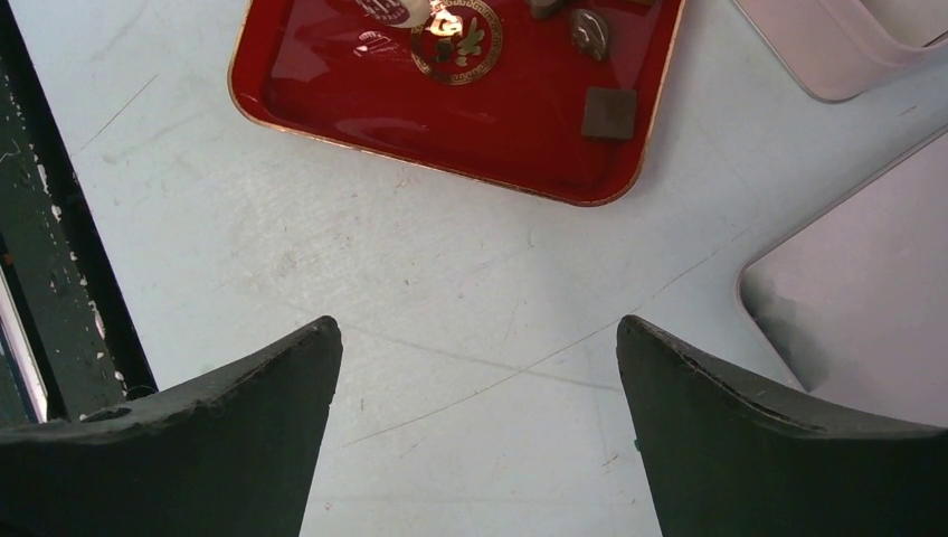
### To get the red tray at pixel (330, 83) over to the pink divided box at pixel (841, 55), would it have to go right or left in the image?
right

### Does forward motion of 200 mm put the gripper's fingertips on the far side of the point level with the pink divided box at pixel (841, 55)? (Y/N)
Y

### Picture the gripper moving 100 mm forward the way it points: would its fingertips end up short of the red tray at pixel (330, 83)? (Y/N)
Y

